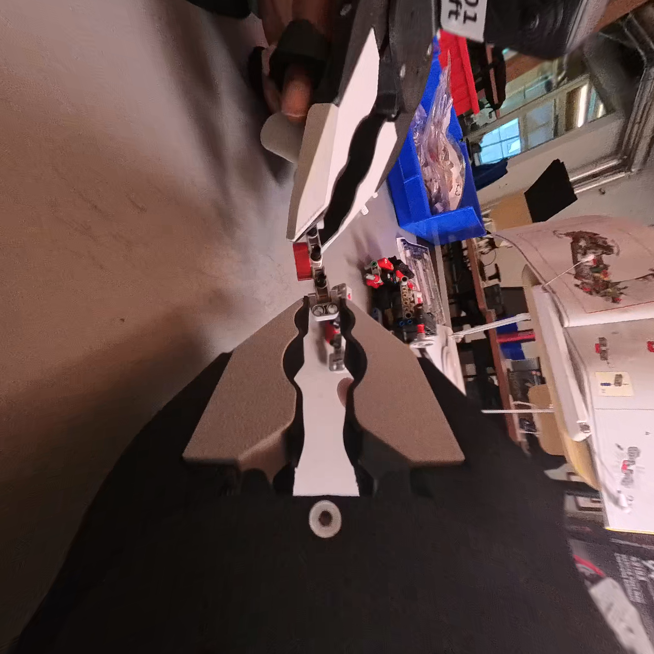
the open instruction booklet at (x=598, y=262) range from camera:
405 millimeters.
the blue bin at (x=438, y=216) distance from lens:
389 millimeters.
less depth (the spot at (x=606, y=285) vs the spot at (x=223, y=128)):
The spot at (x=223, y=128).
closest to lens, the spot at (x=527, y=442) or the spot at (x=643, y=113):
The spot at (x=527, y=442).
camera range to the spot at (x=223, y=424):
71 millimeters.
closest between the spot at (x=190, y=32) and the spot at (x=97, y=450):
The spot at (x=97, y=450).
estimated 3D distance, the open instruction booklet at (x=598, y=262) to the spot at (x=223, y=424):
555 millimeters.
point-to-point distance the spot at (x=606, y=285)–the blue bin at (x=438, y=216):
251 millimeters.
